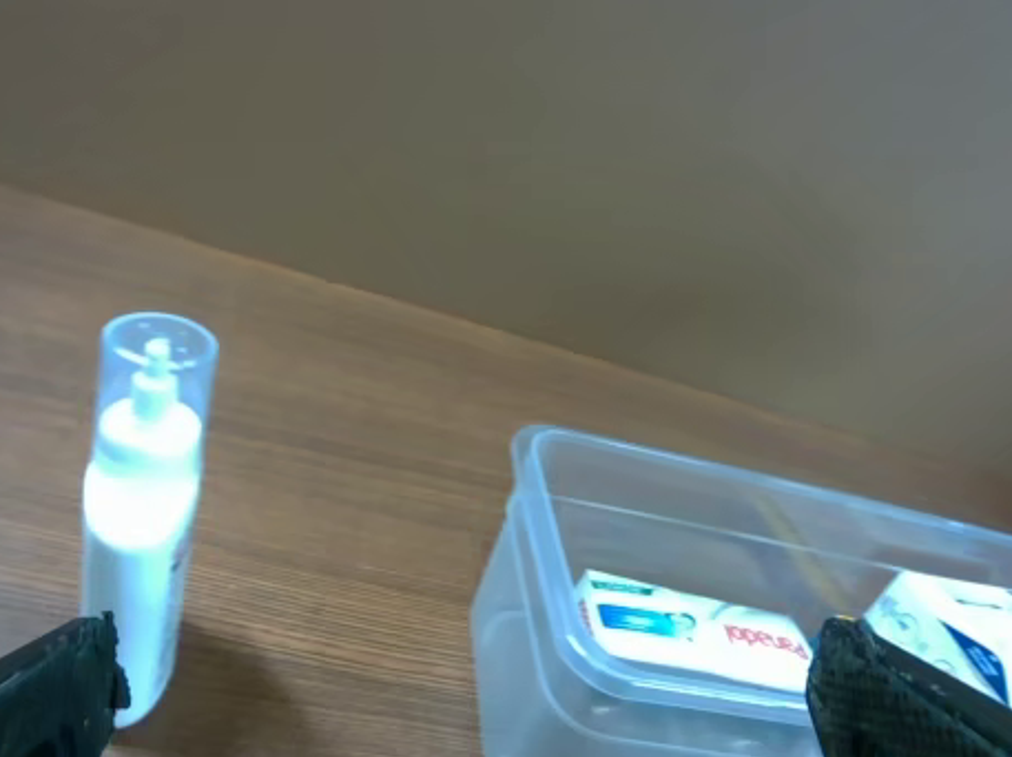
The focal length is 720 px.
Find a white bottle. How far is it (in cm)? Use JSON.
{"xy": [160, 346], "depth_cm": 19.1}
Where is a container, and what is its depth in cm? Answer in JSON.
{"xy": [612, 727], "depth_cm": 21.1}
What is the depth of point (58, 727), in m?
0.082
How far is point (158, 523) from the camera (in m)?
0.196
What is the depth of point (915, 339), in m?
0.641
